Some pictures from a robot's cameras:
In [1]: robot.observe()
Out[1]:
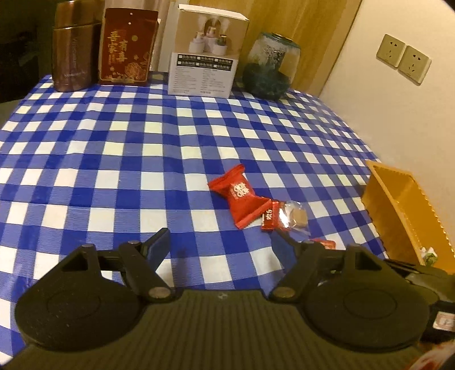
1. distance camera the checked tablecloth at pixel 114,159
0.244 m
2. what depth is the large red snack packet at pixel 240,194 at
0.230 m
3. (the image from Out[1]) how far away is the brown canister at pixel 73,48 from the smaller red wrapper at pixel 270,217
0.446 m
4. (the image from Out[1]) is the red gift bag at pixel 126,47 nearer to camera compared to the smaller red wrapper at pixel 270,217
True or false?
false
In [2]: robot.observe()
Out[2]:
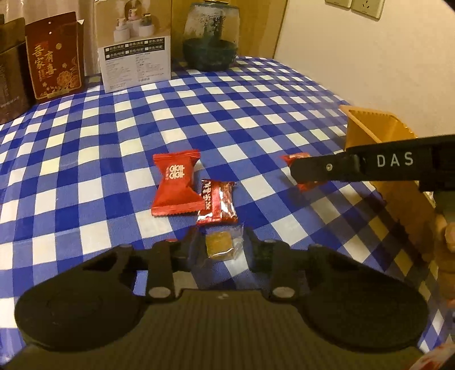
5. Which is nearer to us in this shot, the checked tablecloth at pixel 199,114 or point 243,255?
point 243,255
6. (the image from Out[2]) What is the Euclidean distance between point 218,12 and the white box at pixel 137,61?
0.193 m
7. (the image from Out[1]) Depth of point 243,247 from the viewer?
0.211 m
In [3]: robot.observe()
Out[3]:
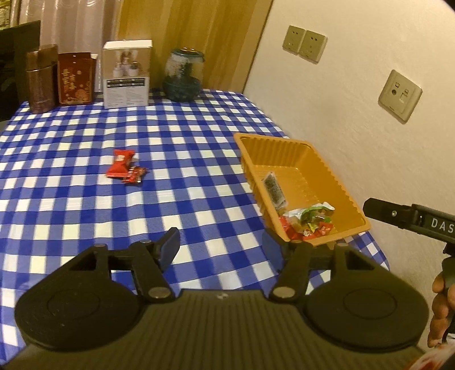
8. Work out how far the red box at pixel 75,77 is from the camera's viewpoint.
0.439 m
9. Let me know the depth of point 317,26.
0.442 m
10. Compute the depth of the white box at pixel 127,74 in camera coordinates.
0.478 m
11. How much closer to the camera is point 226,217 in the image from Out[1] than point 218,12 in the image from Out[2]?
0.098 m
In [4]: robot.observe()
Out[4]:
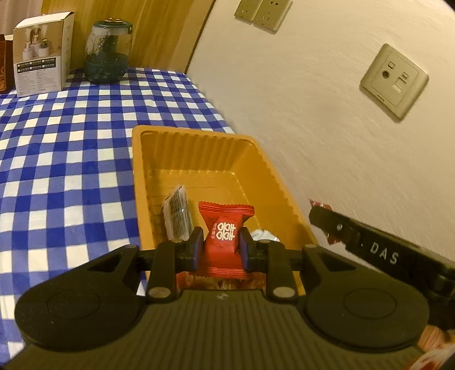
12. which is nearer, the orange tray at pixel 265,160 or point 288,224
point 288,224
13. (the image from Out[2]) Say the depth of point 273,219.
0.190 m
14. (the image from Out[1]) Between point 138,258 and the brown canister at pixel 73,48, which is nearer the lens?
point 138,258
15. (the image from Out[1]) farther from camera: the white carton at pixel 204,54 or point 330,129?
point 330,129
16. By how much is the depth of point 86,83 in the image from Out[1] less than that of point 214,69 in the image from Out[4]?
0.193 m
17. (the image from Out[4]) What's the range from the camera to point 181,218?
0.233 m
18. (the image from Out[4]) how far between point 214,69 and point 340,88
0.367 m
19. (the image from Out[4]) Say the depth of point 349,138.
0.276 m
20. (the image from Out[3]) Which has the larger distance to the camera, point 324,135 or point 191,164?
point 324,135
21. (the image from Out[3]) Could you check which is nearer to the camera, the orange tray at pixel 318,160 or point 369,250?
point 369,250
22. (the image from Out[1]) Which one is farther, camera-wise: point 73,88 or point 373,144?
point 373,144
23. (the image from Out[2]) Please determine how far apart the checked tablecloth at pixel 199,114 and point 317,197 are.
0.196 m
